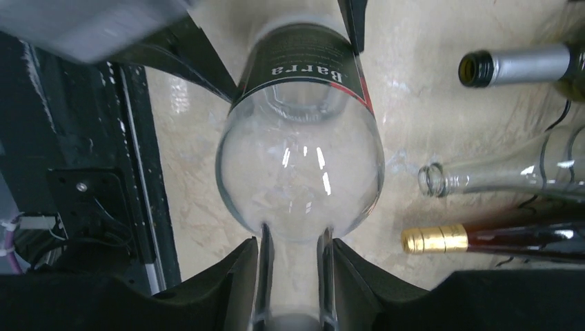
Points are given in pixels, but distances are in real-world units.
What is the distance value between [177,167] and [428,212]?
0.288 metres

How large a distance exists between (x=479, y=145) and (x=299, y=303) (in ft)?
0.959

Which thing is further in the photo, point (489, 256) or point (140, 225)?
point (489, 256)

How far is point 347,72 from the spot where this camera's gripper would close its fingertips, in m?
0.095

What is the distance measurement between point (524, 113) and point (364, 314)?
332 millimetres

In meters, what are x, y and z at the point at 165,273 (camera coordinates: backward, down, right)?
(-0.379, 0.133, -0.169)

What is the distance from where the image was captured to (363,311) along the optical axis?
68mm

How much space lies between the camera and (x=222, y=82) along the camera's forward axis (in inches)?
7.81

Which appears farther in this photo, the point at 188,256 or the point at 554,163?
the point at 188,256

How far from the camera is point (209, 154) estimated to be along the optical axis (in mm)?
304

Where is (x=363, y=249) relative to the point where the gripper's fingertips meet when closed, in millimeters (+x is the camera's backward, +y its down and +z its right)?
(-229, 64, 85)

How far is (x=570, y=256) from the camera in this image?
0.996 ft

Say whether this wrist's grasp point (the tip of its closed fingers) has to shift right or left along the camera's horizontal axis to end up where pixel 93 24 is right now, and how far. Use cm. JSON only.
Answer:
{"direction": "left", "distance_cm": 4.1}

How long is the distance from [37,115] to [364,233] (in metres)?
0.354

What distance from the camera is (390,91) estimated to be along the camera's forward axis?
28.5 centimetres

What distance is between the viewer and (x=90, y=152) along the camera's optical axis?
29.1 centimetres

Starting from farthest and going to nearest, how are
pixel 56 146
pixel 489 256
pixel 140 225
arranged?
pixel 489 256 → pixel 140 225 → pixel 56 146

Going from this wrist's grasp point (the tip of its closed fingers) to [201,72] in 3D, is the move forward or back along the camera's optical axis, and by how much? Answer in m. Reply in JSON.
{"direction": "forward", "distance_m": 0.030}

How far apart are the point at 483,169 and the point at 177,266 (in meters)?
0.355

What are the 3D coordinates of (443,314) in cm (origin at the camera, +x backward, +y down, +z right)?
(-3.8, 1.9, 1.9)

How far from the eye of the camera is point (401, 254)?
15.06 inches

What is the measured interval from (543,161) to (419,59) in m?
0.141

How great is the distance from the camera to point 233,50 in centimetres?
26.1

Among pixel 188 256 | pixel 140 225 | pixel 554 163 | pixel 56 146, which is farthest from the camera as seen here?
pixel 188 256

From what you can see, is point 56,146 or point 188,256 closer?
point 56,146

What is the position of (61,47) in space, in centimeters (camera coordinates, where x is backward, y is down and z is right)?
(-6.6, -2.7, -5.3)

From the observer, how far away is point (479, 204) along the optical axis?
353 mm
